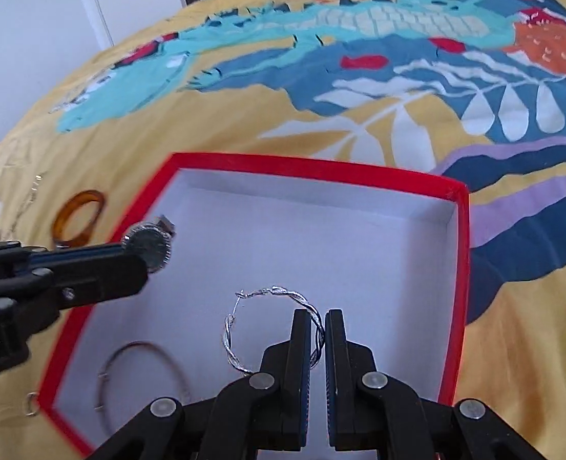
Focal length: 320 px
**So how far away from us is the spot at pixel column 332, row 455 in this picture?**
12.1 cm.

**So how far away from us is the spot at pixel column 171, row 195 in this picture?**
23.3 cm.

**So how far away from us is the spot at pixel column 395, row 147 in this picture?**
22.8 cm.

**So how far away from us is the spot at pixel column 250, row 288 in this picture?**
18.8 cm.

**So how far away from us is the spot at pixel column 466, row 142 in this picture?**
21.4 cm.

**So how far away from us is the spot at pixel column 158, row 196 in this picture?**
22.2 cm.

